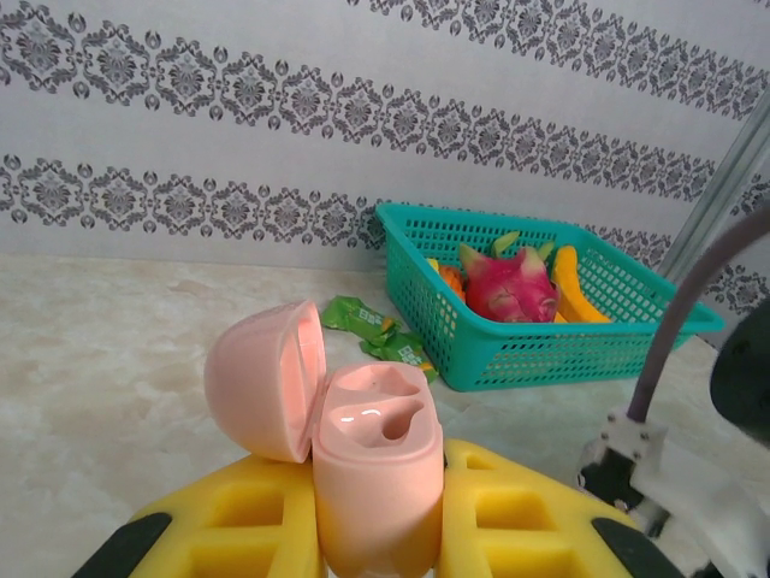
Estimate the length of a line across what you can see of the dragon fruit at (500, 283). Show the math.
True size ≈ 9.4 cm
Edge pixels: (468, 282), (555, 286)
Size in the image = √((555 - 468)² + (286 - 282)²) = 87 px
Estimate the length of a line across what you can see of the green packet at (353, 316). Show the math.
True size ≈ 7.9 cm
Edge pixels: (327, 307), (395, 332)
Size in the image = √((395 - 327)² + (332 - 307)²) = 72 px
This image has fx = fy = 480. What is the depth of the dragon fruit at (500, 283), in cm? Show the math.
Depth = focal length × true size / size in the image = 480 × 9.4 / 87 = 51.9 cm
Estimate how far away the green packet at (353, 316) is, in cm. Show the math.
Depth = focal length × true size / size in the image = 480 × 7.9 / 72 = 52.7 cm
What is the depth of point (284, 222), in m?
0.57
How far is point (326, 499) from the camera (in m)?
0.07
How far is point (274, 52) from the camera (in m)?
0.47
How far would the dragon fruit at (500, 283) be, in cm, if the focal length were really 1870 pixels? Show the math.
Depth = focal length × true size / size in the image = 1870 × 9.4 / 87 = 202.0 cm
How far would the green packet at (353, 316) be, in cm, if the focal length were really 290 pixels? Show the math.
Depth = focal length × true size / size in the image = 290 × 7.9 / 72 = 31.8 cm
